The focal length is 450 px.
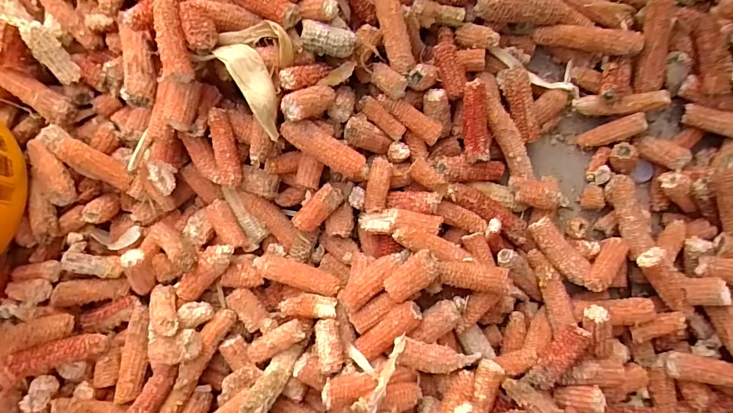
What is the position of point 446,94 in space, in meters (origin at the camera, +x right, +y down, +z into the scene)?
(0.100, -0.141, 0.559)

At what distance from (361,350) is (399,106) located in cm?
29.6

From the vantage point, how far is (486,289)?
1.610 ft

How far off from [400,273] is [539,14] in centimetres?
37.5

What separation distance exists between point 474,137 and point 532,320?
235 mm

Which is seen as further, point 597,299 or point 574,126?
point 574,126

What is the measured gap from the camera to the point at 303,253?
557 mm

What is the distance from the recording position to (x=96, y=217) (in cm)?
57.1

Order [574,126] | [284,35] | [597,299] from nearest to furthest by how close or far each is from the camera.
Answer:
1. [284,35]
2. [597,299]
3. [574,126]

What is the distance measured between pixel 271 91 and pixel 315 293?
23.8 cm

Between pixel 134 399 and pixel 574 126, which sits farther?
pixel 574 126

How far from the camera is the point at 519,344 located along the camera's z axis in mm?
530

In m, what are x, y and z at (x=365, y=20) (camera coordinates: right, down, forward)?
(-0.001, -0.234, 0.559)

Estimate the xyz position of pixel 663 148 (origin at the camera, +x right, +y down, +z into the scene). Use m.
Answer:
(0.363, -0.070, 0.542)

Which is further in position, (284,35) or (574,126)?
(574,126)

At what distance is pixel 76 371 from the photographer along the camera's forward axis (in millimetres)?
529

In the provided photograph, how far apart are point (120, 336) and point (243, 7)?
43.5 cm

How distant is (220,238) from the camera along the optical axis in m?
0.562

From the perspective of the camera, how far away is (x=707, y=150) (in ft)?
1.838

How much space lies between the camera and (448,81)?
0.557 m

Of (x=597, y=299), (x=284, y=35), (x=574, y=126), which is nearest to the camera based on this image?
(x=284, y=35)

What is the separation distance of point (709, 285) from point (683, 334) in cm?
7.6

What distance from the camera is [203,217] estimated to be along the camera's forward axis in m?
0.573
